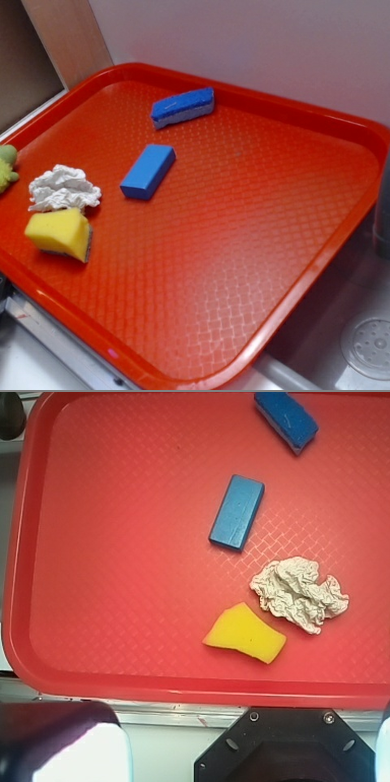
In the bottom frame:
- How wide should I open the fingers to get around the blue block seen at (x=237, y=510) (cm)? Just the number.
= 2.9
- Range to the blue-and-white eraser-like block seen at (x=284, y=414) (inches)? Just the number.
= 11.3
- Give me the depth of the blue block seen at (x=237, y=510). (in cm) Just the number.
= 28.2
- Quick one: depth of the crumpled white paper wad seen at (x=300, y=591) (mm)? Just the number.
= 258
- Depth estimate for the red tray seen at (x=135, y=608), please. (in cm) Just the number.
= 29.0
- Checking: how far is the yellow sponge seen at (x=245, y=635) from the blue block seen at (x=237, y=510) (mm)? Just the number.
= 106
